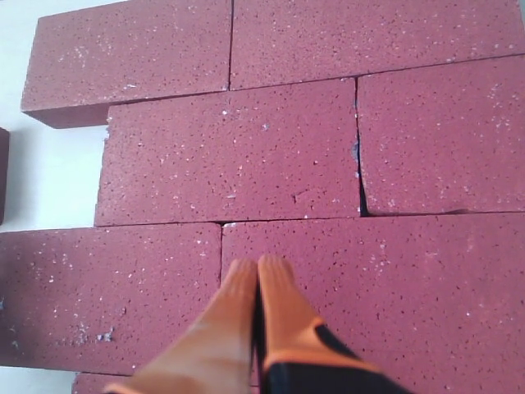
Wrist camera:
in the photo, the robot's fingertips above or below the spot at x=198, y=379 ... Above.
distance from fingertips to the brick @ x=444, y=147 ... 9 inches.
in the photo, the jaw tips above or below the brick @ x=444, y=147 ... Below.
